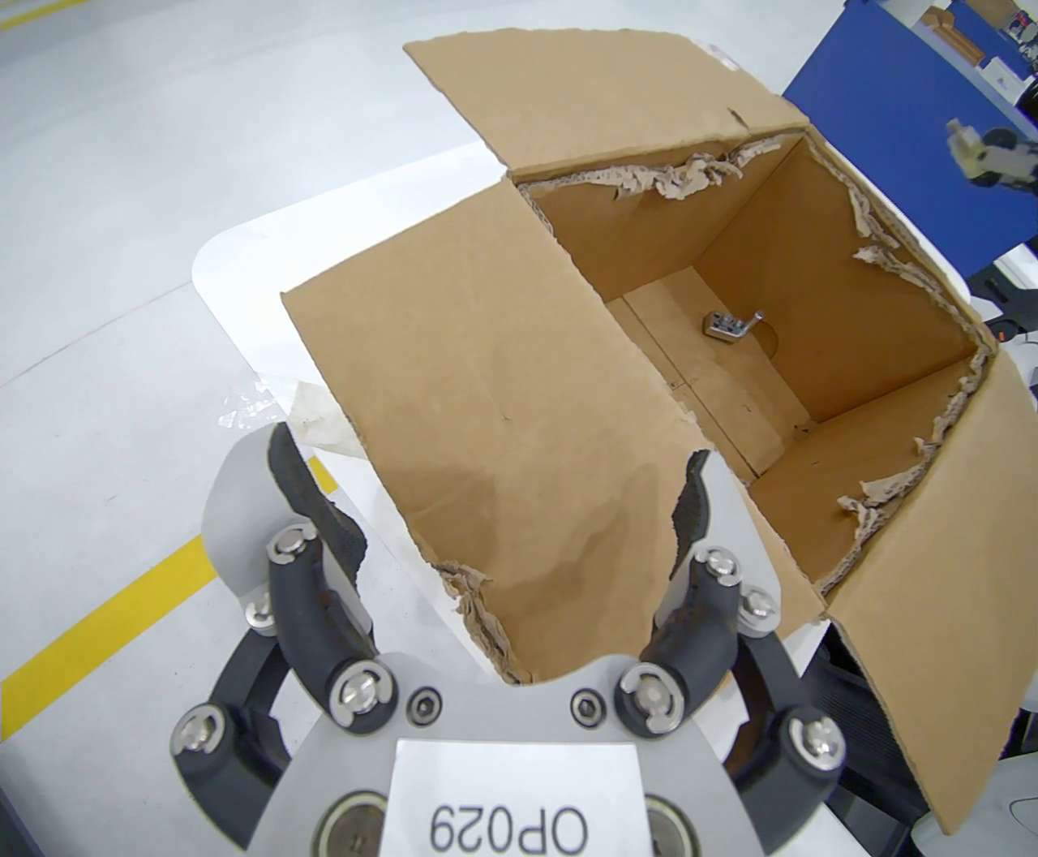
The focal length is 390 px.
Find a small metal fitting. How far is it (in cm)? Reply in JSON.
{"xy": [731, 323], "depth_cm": 38.5}
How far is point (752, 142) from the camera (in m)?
0.270
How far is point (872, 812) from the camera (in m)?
0.573
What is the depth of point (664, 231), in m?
0.312
